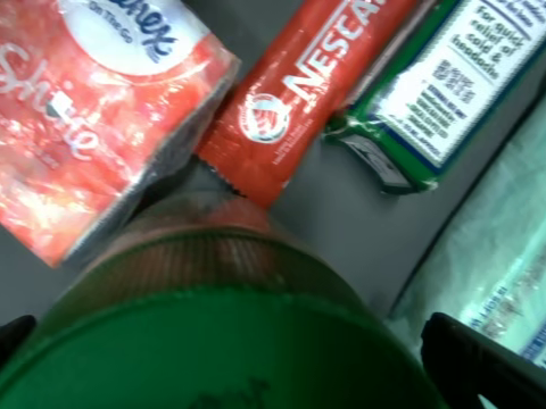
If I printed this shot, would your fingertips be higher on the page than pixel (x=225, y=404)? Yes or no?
Yes.

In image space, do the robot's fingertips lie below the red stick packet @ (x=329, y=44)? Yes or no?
Yes.

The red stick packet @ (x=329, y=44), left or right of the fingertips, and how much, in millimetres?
Right 28 mm.

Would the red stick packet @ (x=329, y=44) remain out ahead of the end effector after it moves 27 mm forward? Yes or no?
Yes.

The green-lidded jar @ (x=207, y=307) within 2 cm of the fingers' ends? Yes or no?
No.

